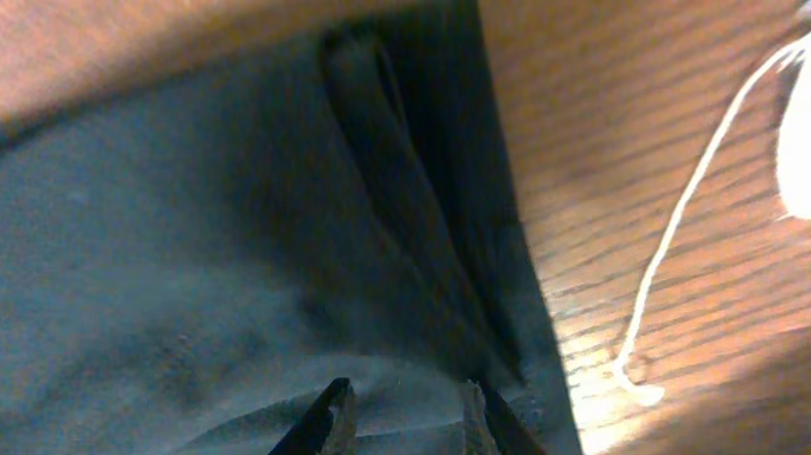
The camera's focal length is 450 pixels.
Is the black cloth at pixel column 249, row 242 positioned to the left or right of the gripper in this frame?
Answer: Left.
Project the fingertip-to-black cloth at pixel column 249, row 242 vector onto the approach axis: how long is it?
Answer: About 0.026 m.
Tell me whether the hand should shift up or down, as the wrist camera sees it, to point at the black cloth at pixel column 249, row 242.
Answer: Up.
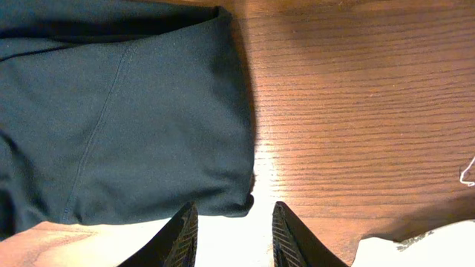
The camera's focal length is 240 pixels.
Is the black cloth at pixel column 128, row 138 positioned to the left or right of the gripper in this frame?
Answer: Left.
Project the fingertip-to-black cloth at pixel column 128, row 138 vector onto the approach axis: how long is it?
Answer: About 0.098 m.
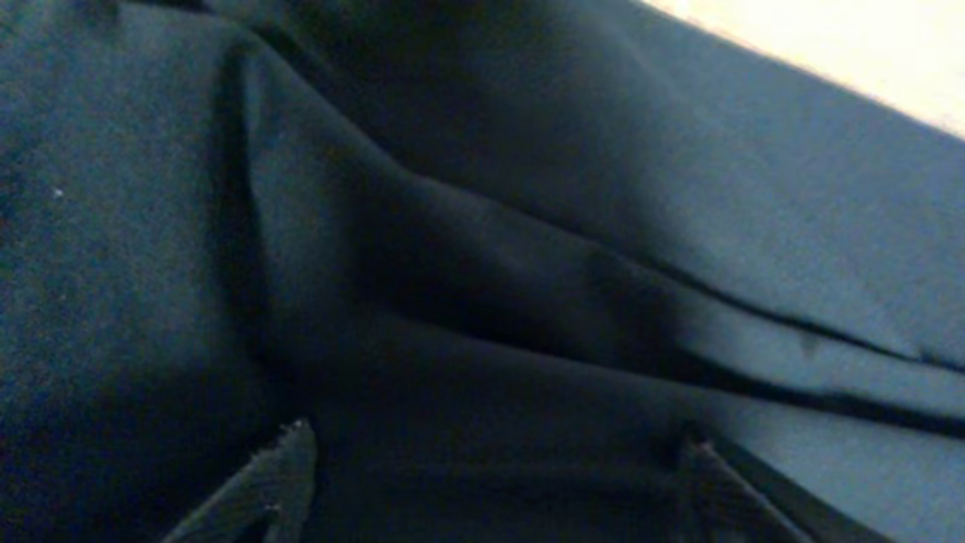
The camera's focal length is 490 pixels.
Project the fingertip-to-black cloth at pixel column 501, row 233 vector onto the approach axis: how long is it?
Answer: About 0.037 m.
